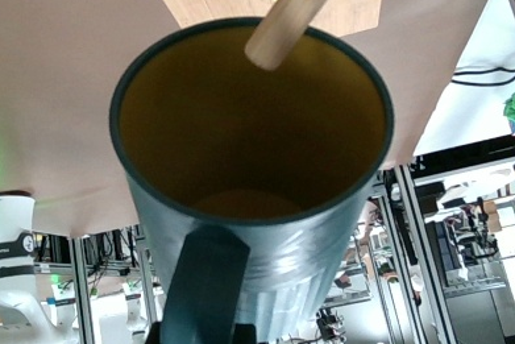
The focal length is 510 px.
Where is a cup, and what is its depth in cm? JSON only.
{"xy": [252, 164], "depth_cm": 21.4}
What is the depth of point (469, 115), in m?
1.299
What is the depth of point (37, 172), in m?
1.039
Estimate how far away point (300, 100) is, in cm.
18.5
